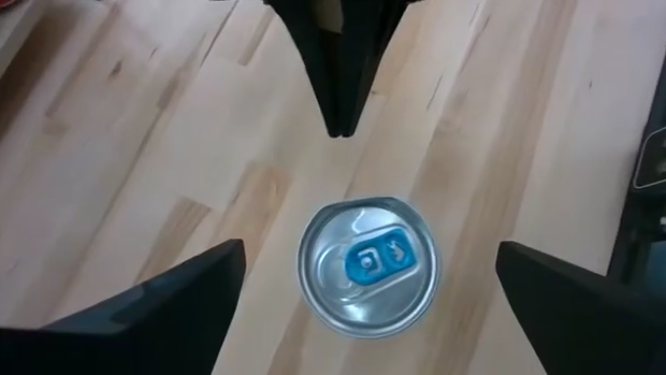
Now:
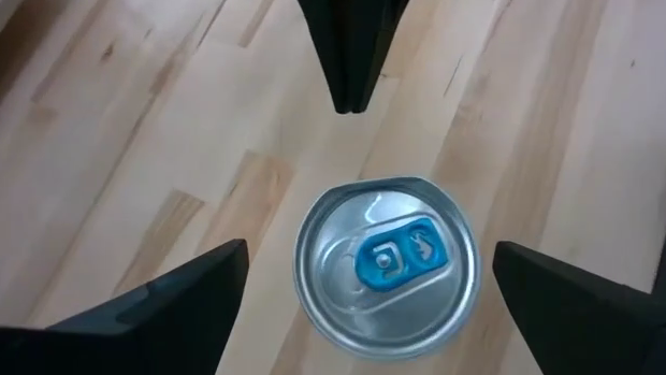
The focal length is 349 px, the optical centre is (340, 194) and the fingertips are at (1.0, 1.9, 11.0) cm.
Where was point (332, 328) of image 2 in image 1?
[328, 315]
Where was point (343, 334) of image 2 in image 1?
[336, 320]
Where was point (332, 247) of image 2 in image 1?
[326, 252]
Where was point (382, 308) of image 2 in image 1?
[366, 299]
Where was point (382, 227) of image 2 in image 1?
[365, 236]
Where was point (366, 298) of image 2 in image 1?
[353, 291]
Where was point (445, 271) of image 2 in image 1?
[413, 269]
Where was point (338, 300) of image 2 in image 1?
[332, 293]
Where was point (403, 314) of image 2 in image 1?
[381, 303]
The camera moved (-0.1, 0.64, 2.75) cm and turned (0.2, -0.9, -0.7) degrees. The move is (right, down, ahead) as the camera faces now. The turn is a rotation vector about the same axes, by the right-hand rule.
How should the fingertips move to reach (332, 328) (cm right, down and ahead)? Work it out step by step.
Same point in image 1: (328, 315)
Lens distortion: small
Without the rotation = (328, 315) rotated by (-0.2, 0.9, 0.7) degrees = (332, 316)
Disparity in y = 316 − 328 = -12 px
Pixels from centre = 316 − 194 = 122 px
Depth = (focal length × move down − pixels from centre × move ahead) ÷ disparity = (349 × 0.64 − 122 × 2.75) ÷ (-12) = (223.36 − 335.5) ÷ (-12) = -112.14 ÷ (-12) = 9.3 cm
Right of the camera = (x − centre x) × depth ÷ focal length = (332 − 340) × 9.3 ÷ 349 = -0.2 cm
Down from the camera = (y − centre y) × depth ÷ focal length = (328 − 194) × 9.3 ÷ 349 = 3.6 cm
Offset = (right, down, depth) − fingertips = (-0.2, 3.6, 9.3) − (1.0, 1.9, 11.0) = (-1.2, 1.7, -1.7) cm
Would closing now pinch that exact spot? maybe
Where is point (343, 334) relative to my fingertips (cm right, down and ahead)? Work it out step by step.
Same point in image 1: (336, 320)
Lens distortion: small
Without the rotation = (336, 320) rotated by (-0.2, 0.9, 0.7) degrees = (340, 321)
Disparity in y = 321 − 334 = -13 px
Pixels from centre = 321 − 194 = 127 px
Depth = (focal length × move down − pixels from centre × move ahead) ÷ disparity = (349 × 0.64 − 127 × 2.75) ÷ (-13) = (223.36 − 349.25) ÷ (-13) = -125.89 ÷ (-13) = 9.7 cm
Right of the camera = (x − centre x) × depth ÷ focal length = (343 − 340) × 9.7 ÷ 349 = 0.1 cm
Down from the camera = (y − centre y) × depth ÷ focal length = (334 − 194) × 9.7 ÷ 349 = 3.9 cm
Offset = (right, down, depth) − fingertips = (0.1, 3.9, 9.7) − (1.0, 1.9, 11.0) = (-0.9, 2.0, -1.3) cm
Would closing now pinch that exact spot? maybe
